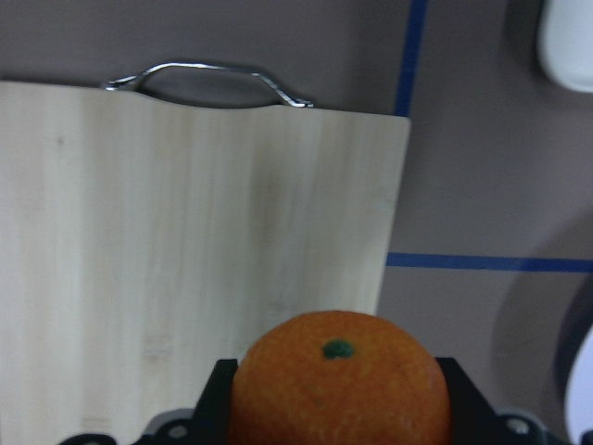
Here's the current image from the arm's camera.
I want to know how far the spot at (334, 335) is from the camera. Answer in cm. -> 12.9 centimeters
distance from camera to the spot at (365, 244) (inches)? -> 11.0 inches
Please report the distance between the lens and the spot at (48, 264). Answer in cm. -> 25.9 centimeters
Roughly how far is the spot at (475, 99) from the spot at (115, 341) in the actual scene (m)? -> 0.275 meters
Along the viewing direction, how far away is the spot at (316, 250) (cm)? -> 27.6 centimeters
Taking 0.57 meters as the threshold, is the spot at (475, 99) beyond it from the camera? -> no
